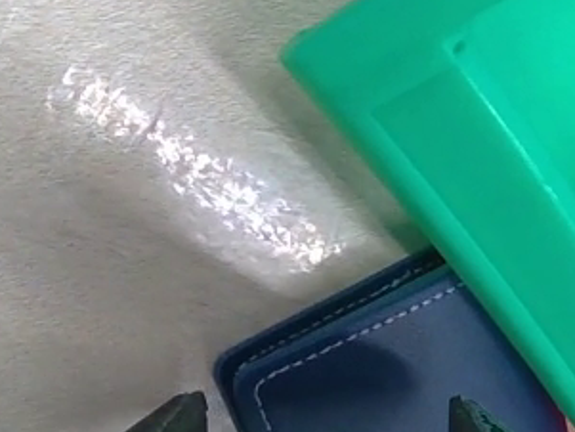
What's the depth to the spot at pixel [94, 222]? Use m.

About 0.146 metres

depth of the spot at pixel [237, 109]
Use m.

About 0.153 metres

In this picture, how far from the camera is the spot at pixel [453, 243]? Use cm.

About 14.0 centimetres

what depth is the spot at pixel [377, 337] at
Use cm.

About 15.1 centimetres

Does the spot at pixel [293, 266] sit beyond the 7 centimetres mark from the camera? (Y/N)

Y

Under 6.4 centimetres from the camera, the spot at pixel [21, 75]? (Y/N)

N

